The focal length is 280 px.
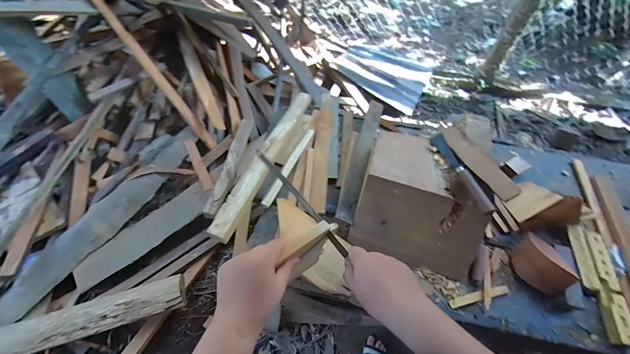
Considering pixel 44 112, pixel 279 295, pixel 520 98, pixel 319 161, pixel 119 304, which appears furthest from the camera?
pixel 520 98

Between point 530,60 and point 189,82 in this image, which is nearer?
point 189,82

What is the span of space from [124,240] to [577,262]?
1621mm

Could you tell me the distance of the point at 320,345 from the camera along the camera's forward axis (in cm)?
117.5

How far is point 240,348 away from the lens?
0.323 meters

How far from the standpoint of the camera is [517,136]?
1.862 meters

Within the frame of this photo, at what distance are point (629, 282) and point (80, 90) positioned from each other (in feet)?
7.256

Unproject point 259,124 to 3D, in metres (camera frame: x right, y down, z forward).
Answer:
(-0.317, -0.301, 1.640)

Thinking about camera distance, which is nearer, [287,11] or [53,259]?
[53,259]

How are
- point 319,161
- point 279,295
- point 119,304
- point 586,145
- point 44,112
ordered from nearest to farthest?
point 279,295, point 319,161, point 119,304, point 44,112, point 586,145

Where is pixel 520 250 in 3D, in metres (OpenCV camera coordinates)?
(0.529, 0.190, 0.733)

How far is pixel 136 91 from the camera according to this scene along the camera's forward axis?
1433mm

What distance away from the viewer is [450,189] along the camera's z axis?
29.82 inches

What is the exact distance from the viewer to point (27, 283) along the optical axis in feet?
3.605

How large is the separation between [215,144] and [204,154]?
80mm

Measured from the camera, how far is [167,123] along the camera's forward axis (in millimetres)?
1509

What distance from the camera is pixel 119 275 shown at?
1230mm

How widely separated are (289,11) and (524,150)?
1.655 meters

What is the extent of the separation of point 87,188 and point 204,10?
1036 mm

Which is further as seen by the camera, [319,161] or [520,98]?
[520,98]

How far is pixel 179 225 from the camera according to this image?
4.506ft

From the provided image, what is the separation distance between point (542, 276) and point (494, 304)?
138mm

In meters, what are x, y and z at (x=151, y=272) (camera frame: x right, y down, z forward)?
(-0.716, 0.417, 1.247)
